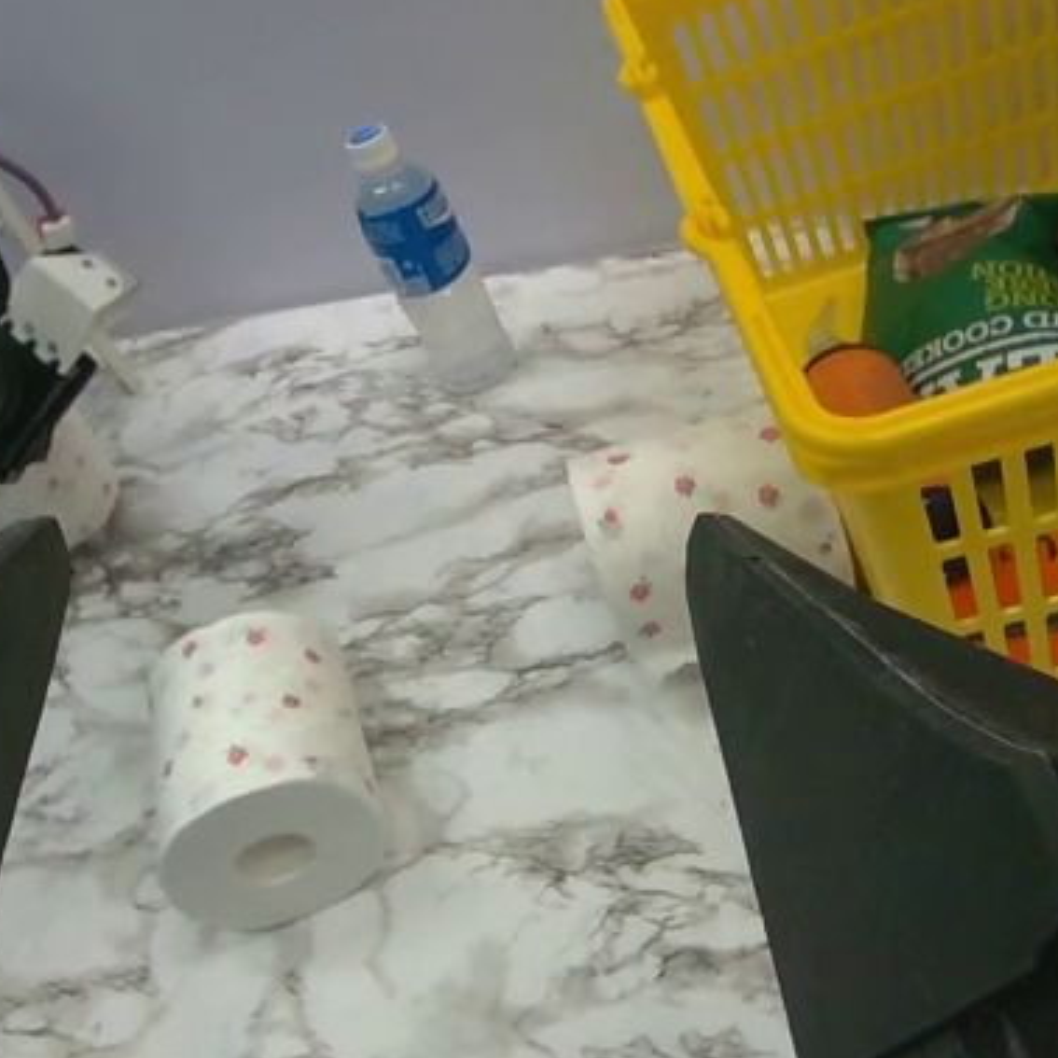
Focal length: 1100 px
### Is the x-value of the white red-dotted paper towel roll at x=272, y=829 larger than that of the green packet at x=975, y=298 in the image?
no

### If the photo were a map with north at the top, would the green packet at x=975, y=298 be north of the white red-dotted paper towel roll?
yes

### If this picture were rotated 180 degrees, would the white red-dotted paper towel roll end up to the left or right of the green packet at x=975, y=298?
right

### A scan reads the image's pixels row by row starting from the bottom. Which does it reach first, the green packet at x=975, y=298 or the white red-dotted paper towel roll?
the white red-dotted paper towel roll

